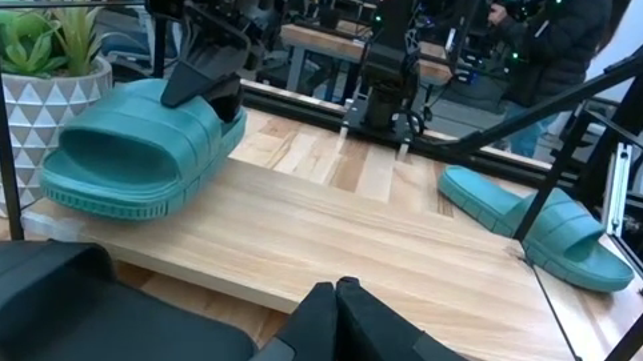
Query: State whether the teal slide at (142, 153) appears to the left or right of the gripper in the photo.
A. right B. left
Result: B
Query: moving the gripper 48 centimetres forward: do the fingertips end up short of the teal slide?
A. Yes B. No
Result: B
